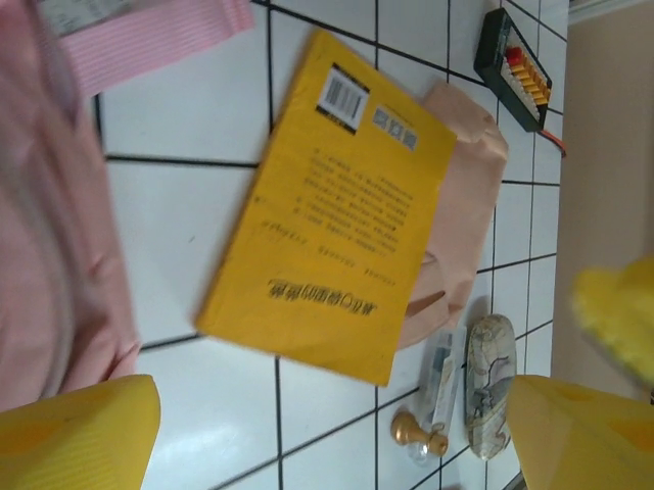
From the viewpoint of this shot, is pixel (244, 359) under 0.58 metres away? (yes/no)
yes
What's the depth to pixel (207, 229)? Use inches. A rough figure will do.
9 inches
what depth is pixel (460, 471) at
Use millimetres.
451 millimetres
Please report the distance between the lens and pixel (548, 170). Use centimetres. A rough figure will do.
55 centimetres
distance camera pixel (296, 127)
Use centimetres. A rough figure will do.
26 centimetres
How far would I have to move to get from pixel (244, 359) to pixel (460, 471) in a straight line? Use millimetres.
334 millimetres
